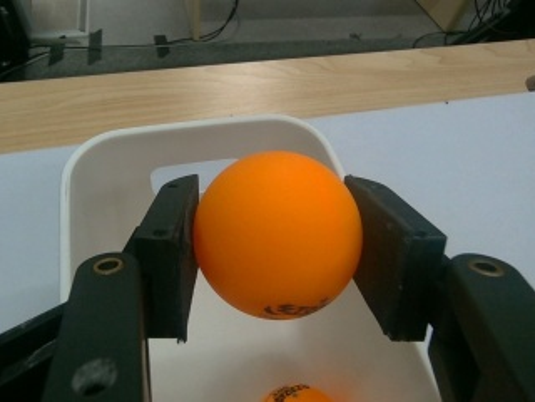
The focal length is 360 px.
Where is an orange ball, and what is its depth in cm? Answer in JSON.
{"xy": [276, 235], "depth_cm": 8.0}
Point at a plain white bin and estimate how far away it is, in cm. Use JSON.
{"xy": [248, 355], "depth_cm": 18.5}
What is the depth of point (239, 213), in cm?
8.3
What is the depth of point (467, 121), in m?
0.301
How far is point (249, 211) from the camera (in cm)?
8.2
